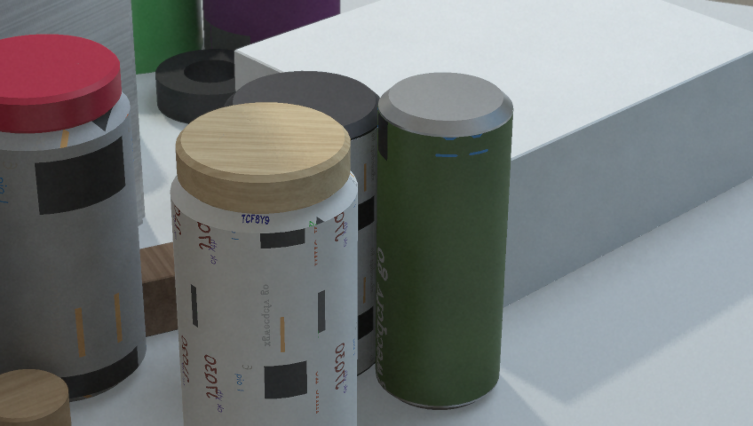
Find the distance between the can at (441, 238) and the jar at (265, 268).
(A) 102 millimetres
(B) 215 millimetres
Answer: A
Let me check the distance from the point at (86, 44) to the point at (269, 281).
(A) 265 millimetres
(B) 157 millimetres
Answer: B
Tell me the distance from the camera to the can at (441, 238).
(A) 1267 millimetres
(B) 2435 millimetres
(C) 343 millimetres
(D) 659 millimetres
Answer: D
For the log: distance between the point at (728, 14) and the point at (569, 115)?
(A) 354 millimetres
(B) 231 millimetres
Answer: A
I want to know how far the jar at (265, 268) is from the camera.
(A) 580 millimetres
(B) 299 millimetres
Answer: A
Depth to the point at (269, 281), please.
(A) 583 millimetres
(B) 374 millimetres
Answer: A
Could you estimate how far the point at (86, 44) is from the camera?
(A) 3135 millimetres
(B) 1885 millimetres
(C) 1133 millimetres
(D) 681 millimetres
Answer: D
